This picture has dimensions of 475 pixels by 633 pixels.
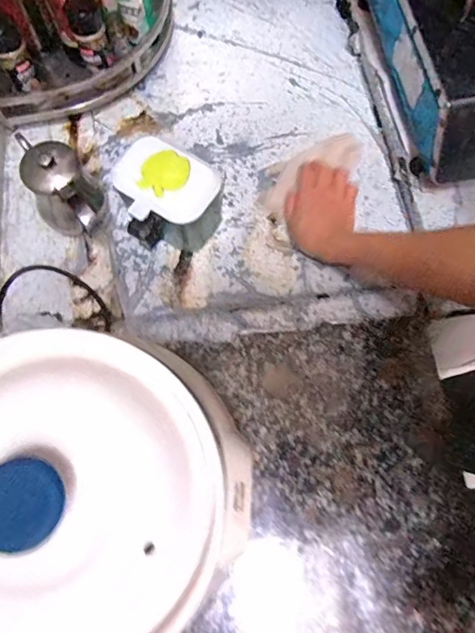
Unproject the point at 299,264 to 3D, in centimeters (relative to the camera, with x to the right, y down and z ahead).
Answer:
(7.5, -6.3, 55.1)

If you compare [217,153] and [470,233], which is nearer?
[470,233]

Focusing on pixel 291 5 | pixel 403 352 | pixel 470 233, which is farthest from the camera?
pixel 291 5

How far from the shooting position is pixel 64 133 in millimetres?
607

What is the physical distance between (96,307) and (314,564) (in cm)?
35.8

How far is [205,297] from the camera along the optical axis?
53.8 centimetres

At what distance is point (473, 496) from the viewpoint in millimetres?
457

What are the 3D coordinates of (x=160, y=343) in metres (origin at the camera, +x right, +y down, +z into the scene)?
(-0.086, 0.030, 0.507)

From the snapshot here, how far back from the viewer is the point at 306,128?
607mm

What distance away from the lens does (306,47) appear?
64.5cm

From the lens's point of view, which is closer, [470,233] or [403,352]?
[470,233]

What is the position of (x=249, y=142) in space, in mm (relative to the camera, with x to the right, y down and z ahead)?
(16, -230, 603)

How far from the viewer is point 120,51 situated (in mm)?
627

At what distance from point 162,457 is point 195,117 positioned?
48.2 cm

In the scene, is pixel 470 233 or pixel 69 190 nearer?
pixel 470 233

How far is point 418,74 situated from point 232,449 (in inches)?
18.32

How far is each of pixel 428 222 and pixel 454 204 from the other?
4.2cm

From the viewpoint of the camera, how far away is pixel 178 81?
0.628 m

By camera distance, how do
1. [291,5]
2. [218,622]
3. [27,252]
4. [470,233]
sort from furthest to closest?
[291,5] → [27,252] → [218,622] → [470,233]

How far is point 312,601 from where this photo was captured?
43.9 centimetres

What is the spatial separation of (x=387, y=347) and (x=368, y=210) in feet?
0.590

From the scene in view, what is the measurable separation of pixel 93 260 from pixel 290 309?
245mm

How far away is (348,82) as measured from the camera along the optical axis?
627 millimetres
